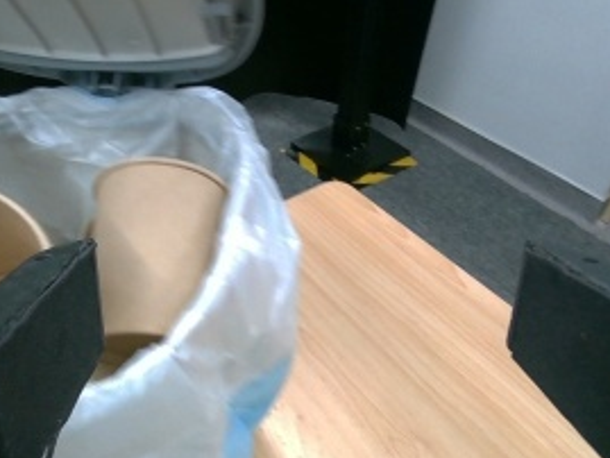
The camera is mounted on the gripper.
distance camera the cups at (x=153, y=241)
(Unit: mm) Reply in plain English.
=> Measured from the camera, the cups at (x=153, y=241) are 208 millimetres away.
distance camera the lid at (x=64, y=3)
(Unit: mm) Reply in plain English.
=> Measured from the camera, the lid at (x=64, y=3) is 236 millimetres away.
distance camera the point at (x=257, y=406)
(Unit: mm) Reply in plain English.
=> Measured from the camera, the point at (x=257, y=406) is 248 millimetres away.
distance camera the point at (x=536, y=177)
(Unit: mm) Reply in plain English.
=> Measured from the camera, the point at (x=536, y=177) is 1591 millimetres away.
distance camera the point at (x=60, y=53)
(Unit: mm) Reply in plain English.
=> Measured from the camera, the point at (x=60, y=53) is 274 millimetres away.
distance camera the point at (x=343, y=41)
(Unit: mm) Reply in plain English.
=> Measured from the camera, the point at (x=343, y=41) is 1691 millimetres away.
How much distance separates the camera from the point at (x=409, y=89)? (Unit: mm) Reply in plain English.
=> The image puts the point at (x=409, y=89) at a depth of 1510 millimetres.
